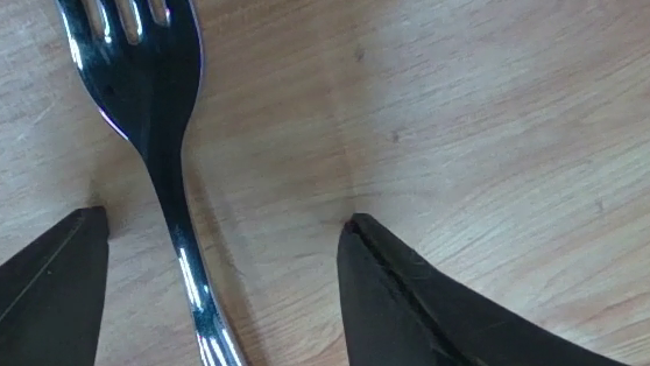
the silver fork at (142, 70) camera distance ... 130 millimetres
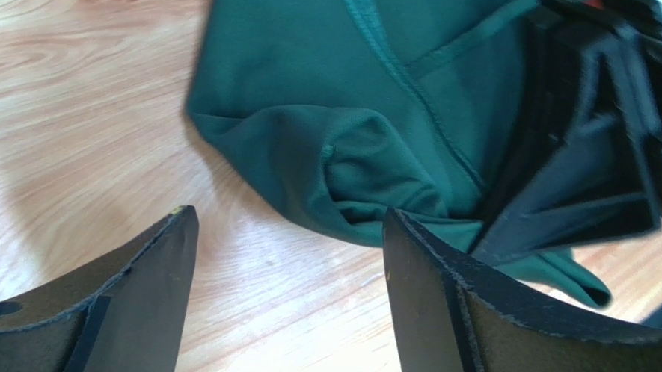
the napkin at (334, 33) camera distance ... 225 millimetres
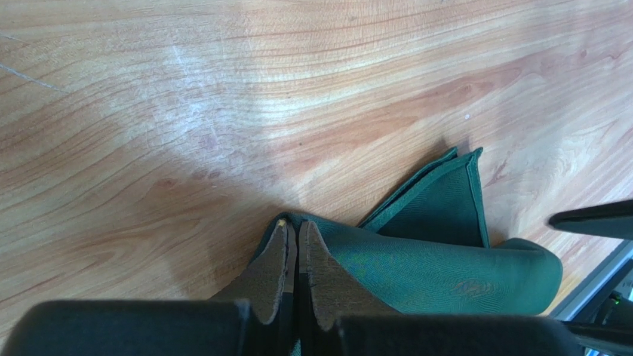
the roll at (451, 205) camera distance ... 220 millimetres
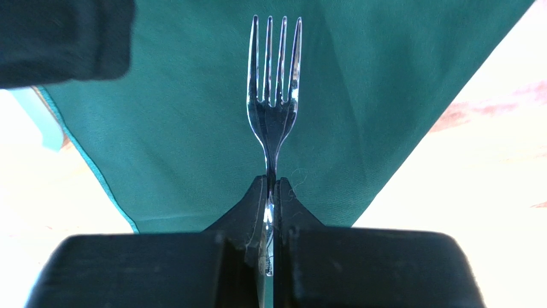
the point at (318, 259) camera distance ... 32 millimetres
